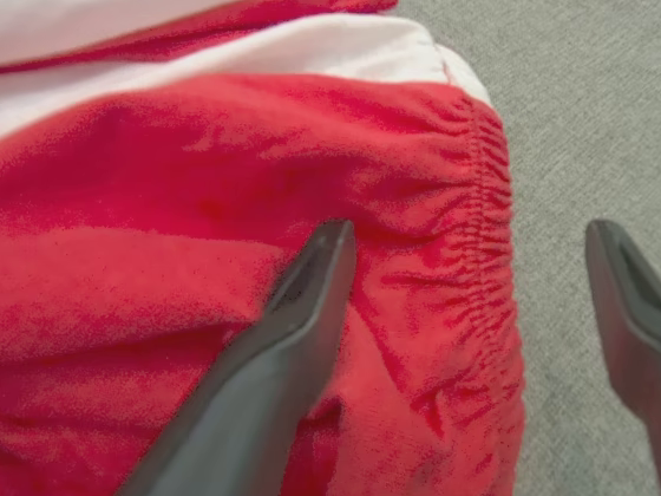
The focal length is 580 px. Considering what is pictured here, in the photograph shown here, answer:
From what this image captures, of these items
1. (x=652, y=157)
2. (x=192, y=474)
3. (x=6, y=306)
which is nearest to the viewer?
(x=192, y=474)

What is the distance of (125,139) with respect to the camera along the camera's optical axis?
0.095m

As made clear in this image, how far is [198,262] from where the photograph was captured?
9.7 cm

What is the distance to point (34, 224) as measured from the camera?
9.5 cm

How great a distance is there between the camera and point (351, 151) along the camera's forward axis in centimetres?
9.8

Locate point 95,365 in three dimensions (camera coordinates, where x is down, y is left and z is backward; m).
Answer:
(0.017, 0.035, -0.097)

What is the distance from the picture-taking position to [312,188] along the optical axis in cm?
10.2

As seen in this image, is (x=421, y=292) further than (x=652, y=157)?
No

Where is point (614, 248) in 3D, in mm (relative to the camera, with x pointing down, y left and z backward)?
(0, -46, -88)

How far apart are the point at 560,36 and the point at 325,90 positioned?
147mm

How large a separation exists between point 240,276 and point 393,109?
0.040 meters

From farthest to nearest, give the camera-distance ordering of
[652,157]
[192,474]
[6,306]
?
[652,157] → [6,306] → [192,474]

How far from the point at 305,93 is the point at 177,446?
61 mm

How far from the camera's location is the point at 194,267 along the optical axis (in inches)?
3.78

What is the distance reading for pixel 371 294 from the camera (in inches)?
4.09

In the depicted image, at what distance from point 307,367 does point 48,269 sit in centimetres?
4.0

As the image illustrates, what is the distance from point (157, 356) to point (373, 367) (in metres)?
0.034

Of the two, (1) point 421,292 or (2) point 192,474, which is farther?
(1) point 421,292

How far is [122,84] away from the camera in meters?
0.105

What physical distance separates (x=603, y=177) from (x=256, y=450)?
0.144 metres

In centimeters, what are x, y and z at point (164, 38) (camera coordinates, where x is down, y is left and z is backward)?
(-3.9, 3.0, -11.1)

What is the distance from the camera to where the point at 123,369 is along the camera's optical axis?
0.320 feet

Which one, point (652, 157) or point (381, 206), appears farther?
point (652, 157)
